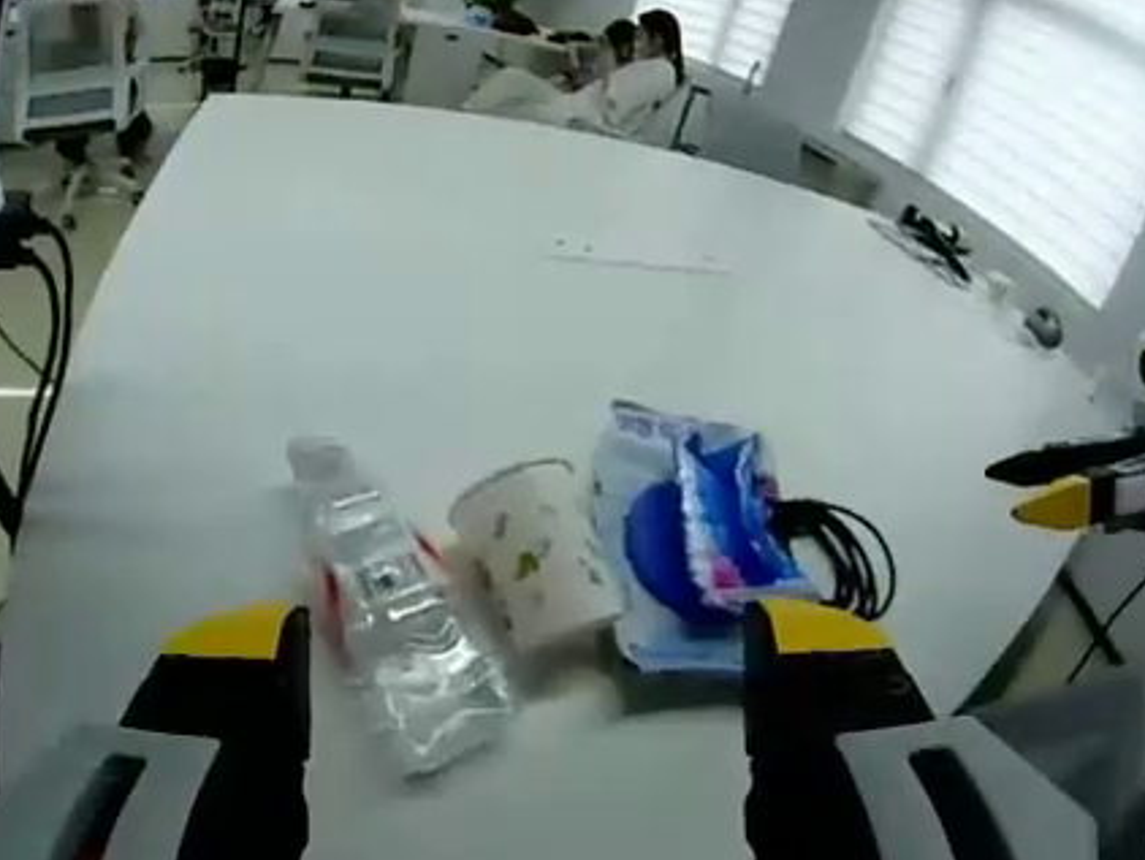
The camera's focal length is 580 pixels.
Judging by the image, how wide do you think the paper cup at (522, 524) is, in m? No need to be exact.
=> My estimate is 0.05 m.
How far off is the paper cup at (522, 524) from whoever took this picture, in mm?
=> That's 254 mm.
